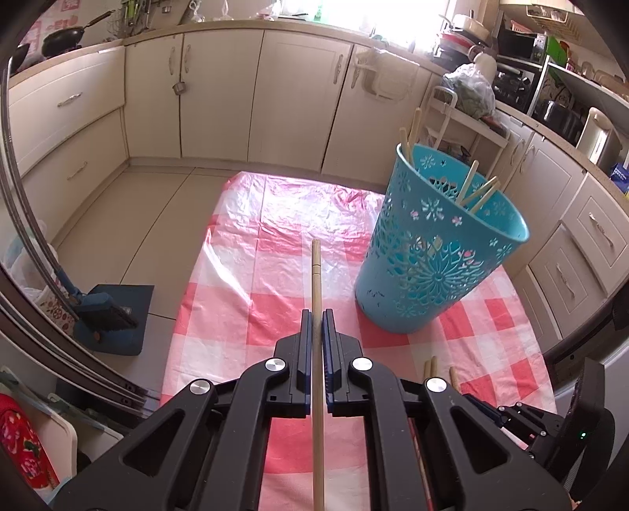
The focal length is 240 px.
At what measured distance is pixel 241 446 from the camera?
0.043m

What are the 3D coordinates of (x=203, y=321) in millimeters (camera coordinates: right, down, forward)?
(-99, 60, 199)

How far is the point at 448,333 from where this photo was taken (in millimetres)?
246

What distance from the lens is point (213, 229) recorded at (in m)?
0.277

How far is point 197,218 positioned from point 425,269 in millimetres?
925

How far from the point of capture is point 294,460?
0.440ft

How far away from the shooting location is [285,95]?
34.26 inches

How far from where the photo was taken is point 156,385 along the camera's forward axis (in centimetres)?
45.9

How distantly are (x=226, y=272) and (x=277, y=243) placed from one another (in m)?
0.074

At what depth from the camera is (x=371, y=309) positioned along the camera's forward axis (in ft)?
0.765

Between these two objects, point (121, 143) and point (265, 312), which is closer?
point (265, 312)

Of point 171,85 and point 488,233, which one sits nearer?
point 488,233

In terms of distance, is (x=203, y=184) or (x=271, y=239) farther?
(x=203, y=184)

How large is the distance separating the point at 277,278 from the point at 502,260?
0.213m

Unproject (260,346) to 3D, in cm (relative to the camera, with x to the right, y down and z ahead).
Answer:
(-4.6, 8.0, 19.9)

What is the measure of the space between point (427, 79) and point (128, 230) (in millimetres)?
1425

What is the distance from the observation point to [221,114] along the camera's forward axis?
3.008 ft

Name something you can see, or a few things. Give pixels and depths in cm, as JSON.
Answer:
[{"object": "wooden chopstick", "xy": [315, 275], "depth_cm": 14.1}, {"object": "blue cut-out basket", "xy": [432, 267], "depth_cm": 16.0}]
